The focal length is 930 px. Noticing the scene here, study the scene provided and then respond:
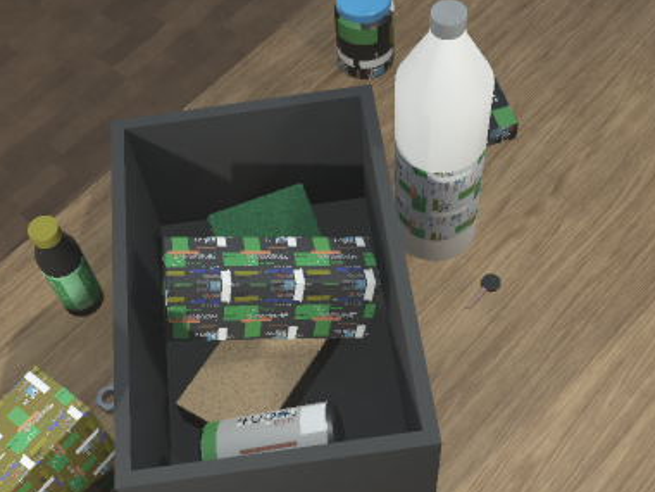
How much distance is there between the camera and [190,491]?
0.748 meters

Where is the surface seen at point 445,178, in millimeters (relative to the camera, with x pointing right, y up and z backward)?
(112, 64, -897)

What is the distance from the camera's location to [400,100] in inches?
33.24

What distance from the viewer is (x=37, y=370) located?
737mm

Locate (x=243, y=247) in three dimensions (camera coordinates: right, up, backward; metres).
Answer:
(-0.078, -0.002, -0.868)

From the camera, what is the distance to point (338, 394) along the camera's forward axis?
93.6 cm

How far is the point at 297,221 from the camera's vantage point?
3.148 feet

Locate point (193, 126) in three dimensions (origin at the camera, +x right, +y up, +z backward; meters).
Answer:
(-0.132, 0.117, -0.936)

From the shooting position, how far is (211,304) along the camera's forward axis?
0.841 meters

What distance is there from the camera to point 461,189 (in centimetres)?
91.8

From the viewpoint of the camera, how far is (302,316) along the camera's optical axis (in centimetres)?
87.0

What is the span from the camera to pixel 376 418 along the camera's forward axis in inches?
36.20
